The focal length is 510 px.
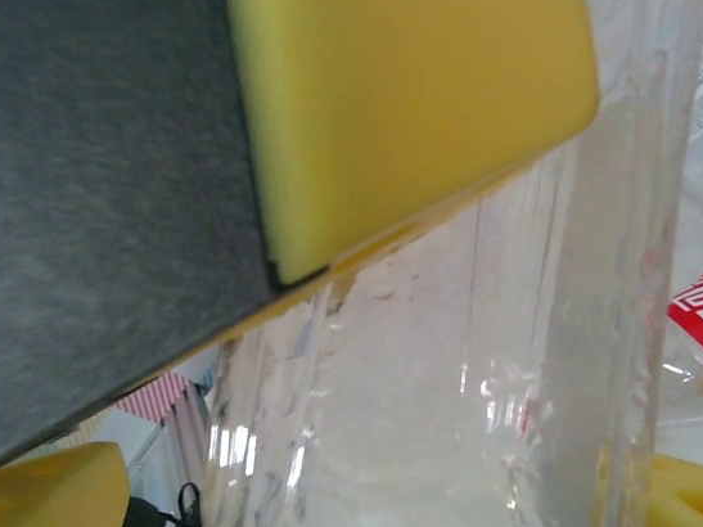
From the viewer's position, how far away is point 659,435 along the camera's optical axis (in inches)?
11.30

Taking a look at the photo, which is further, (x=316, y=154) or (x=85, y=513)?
(x=85, y=513)

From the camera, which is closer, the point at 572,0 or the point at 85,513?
the point at 572,0

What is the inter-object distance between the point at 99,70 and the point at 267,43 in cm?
1.4

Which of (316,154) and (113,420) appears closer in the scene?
(316,154)

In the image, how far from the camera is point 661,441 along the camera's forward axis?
0.935ft

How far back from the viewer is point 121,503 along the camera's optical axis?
8.8 cm

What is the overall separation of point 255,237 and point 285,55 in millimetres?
15

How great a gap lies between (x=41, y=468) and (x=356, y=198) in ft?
0.232

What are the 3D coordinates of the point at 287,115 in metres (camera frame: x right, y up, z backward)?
(-0.005, 0.012, -0.040)

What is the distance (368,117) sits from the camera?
4.1 cm

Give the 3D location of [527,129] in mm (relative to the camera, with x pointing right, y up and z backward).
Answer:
(17, 13, -48)

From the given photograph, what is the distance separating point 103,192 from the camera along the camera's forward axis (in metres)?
0.041

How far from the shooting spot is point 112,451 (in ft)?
0.277

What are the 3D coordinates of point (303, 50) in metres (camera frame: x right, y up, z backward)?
(-0.004, 0.016, -0.039)

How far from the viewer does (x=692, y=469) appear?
0.076m

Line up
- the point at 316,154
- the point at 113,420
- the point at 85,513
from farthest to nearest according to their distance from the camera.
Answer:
the point at 113,420 > the point at 85,513 > the point at 316,154

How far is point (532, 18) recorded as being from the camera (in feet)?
0.159

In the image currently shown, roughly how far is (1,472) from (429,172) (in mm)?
78

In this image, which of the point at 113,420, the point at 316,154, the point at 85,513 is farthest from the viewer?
the point at 113,420

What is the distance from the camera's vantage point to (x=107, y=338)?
4.2cm
